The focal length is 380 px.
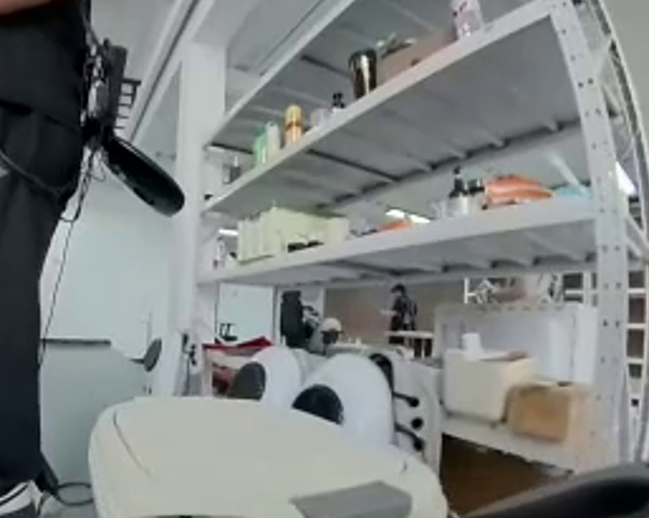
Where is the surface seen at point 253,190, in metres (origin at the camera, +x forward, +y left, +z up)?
(1.856, 0.327, 0.335)

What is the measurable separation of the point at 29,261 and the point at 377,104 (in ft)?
3.33

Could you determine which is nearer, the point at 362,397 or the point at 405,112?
the point at 362,397

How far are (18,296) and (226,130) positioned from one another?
66.81 inches

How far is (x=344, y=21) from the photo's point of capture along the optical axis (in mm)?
1345

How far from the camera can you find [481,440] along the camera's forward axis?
756 mm

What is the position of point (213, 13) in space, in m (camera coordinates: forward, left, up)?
(2.116, 0.557, 1.499)

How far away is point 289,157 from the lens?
1.49m

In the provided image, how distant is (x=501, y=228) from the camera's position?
0.82 m

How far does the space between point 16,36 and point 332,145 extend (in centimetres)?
106.6

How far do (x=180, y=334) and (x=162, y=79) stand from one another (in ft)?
7.61

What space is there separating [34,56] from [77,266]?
460.5 cm

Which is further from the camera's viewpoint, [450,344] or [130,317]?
[130,317]

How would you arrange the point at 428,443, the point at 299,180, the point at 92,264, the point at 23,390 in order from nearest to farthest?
1. the point at 23,390
2. the point at 428,443
3. the point at 299,180
4. the point at 92,264

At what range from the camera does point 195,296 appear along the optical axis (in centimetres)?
210.9

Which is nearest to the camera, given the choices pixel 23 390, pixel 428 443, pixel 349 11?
pixel 23 390

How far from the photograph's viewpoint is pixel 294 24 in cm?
262.9

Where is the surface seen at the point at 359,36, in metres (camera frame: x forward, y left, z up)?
(1.439, -0.171, 0.830)

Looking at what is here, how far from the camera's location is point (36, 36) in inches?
24.98

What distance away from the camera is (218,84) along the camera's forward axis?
240.5 cm

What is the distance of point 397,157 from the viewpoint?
1596mm

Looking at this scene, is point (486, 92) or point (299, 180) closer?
point (486, 92)

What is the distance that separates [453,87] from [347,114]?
0.33m
